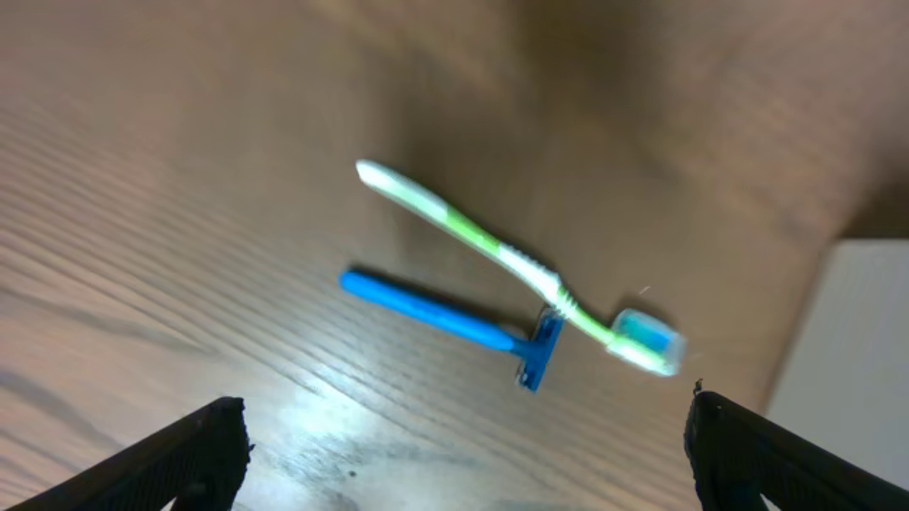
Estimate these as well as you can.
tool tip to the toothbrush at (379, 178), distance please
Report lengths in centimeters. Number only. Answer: 16.1
